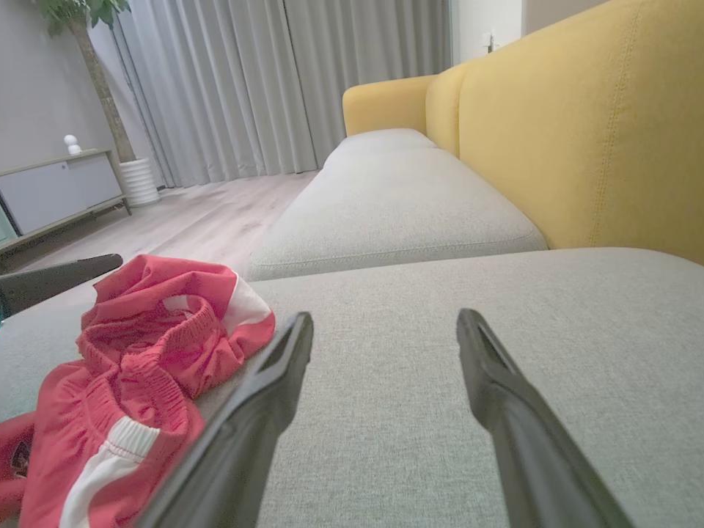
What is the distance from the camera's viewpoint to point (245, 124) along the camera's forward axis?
369.9cm

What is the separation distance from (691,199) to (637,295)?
1.013ft

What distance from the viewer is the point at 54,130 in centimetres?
272.8

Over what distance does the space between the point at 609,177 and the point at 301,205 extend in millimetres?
642

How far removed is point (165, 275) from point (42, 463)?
15.1cm

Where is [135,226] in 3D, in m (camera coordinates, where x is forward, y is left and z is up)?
(2.606, 1.482, 0.254)

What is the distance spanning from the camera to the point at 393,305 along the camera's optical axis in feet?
1.163

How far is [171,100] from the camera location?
12.012ft

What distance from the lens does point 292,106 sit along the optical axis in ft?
11.806

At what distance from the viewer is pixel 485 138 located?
3.628 feet

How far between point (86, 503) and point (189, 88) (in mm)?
4123

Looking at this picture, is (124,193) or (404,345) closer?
(404,345)

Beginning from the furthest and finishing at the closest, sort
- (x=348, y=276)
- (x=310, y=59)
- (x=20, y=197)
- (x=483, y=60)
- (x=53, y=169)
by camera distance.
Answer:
(x=310, y=59) > (x=53, y=169) > (x=20, y=197) > (x=483, y=60) > (x=348, y=276)

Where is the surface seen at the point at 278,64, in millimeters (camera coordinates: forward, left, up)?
(3474, 662, 1806)

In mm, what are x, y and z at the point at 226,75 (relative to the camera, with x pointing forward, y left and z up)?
(3551, 1147, 1732)

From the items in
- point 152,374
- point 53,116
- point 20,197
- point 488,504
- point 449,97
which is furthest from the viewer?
point 53,116

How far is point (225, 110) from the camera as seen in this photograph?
11.989ft

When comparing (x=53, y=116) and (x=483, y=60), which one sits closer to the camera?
(x=483, y=60)

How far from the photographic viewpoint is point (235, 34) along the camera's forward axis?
3.414m

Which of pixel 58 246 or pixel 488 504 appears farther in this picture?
pixel 58 246

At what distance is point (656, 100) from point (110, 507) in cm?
67.7

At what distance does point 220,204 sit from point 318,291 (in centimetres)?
263.5

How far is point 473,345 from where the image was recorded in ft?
0.289
